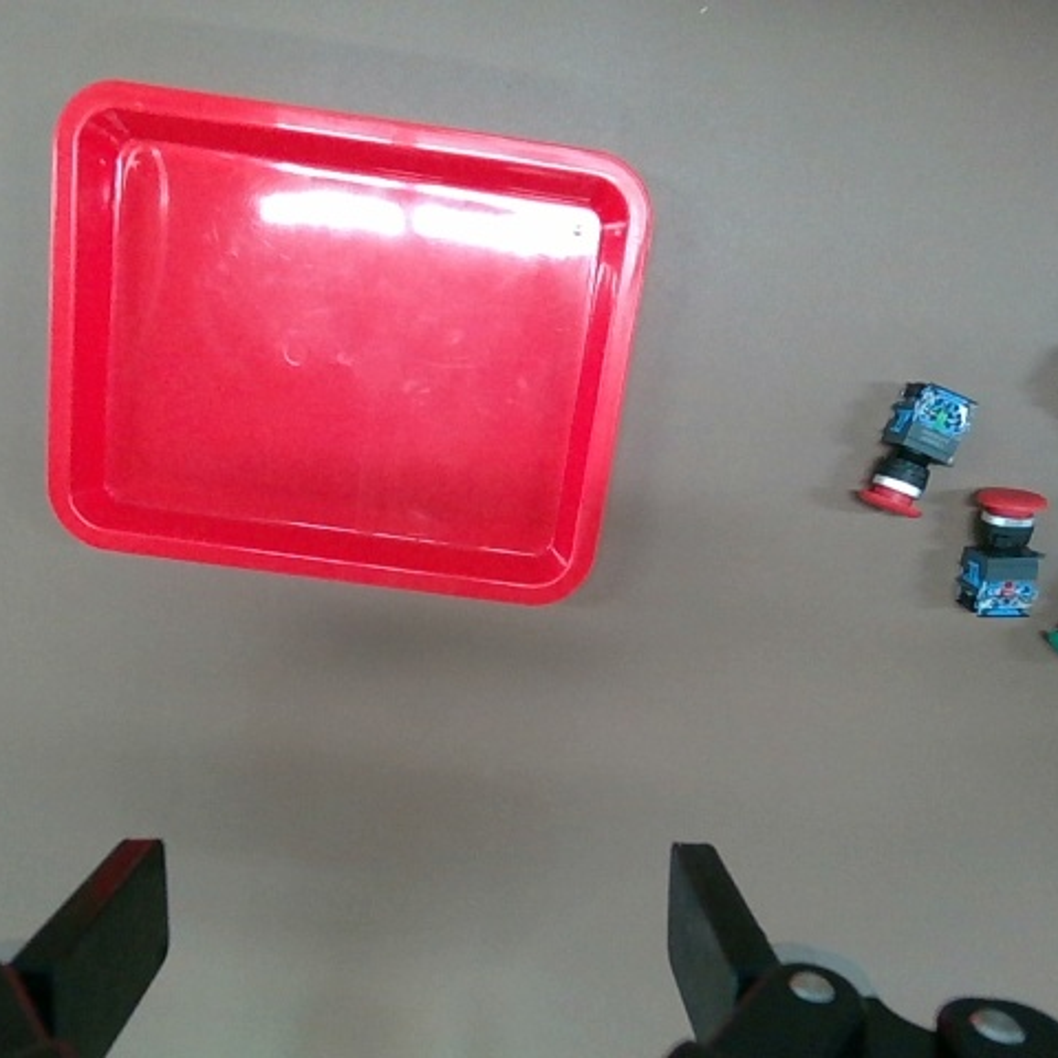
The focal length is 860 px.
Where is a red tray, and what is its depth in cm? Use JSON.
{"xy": [342, 331], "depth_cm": 51.5}
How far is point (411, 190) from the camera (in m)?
0.496
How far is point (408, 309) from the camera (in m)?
0.512
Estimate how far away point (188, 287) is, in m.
0.508
